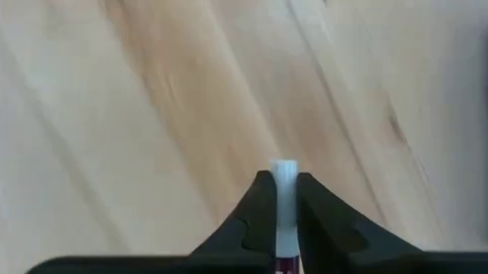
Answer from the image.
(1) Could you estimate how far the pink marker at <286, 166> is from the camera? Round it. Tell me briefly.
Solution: The camera is 10cm from the pink marker at <286, 166>.
